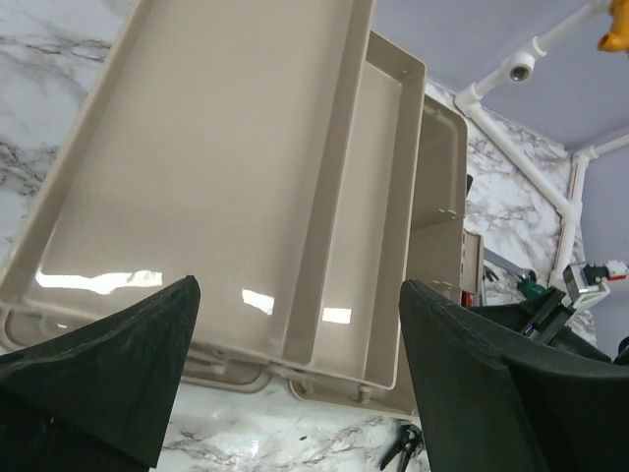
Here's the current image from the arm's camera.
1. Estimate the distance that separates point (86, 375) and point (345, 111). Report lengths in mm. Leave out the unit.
281
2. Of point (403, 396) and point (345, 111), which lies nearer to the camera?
point (345, 111)
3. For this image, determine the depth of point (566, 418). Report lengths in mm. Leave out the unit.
55
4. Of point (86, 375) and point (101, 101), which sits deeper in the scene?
point (101, 101)
